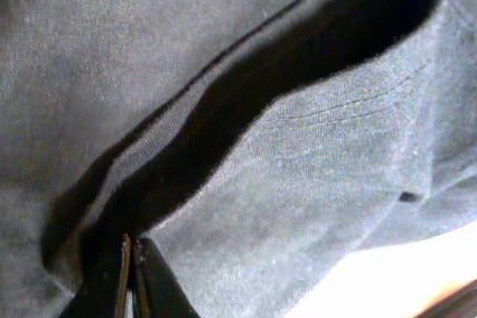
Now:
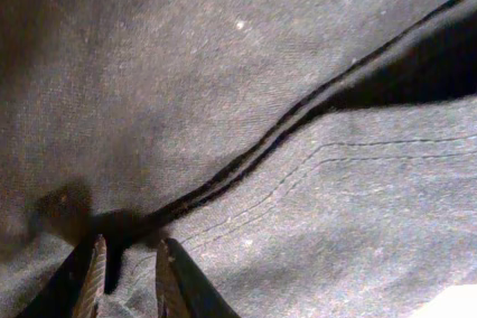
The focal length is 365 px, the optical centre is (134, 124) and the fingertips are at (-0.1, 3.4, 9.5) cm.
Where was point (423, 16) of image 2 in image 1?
out of view
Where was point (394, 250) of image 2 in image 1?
[315, 209]
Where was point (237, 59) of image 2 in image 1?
[153, 0]
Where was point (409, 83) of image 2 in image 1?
[318, 37]
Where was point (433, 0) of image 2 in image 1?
out of view
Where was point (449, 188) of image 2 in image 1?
[369, 144]
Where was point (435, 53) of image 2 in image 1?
[337, 13]
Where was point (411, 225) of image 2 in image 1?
[333, 185]
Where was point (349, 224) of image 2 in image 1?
[277, 185]
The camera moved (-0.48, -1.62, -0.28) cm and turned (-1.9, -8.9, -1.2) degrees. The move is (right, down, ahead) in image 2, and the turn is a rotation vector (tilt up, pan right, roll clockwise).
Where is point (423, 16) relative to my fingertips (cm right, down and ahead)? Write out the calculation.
Same point in image 1: out of view, so can't triangulate
Depth ≈ 9.0 cm
Right of the camera ≈ 7.3 cm
Down from the camera ≈ -2.7 cm
Offset = (right, down, depth) - fingertips = (7.3, -2.7, 9.0) - (-0.1, 3.4, 9.5) = (7.4, -6.1, -0.5) cm
If I closed now, would that point be between the fingertips? no
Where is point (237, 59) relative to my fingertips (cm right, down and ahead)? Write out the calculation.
Same point in image 1: (153, 0)
Lens distortion: small
Corrected for the turn = (153, 0) rotated by (1.9, 8.9, 1.2) degrees = (214, -15)
Disparity in y = -15 - 59 = -74 px
Pixels from centre = -15 - 124 = -139 px
Depth = (focal length × move down - pixels from centre × move ahead) / disparity = (365 × (-1.62) - (-139) × (-0.28)) / (-74) = (-591.3 - 38.92) / (-74) = -630.22 / (-74) = 8.5 cm
Right of the camera = (x - centre x) × depth / focal length = (237 - 134) × 8.5 / 365 = 2.4 cm
Down from the camera = (y - centre y) × depth / focal length = (59 - 124) × 8.5 / 365 = -1.5 cm
Offset = (right, down, depth) - fingertips = (2.4, -1.5, 8.5) - (-0.1, 3.4, 9.5) = (2.5, -4.9, -1.0) cm
If I closed now, would that point be between the fingertips? no
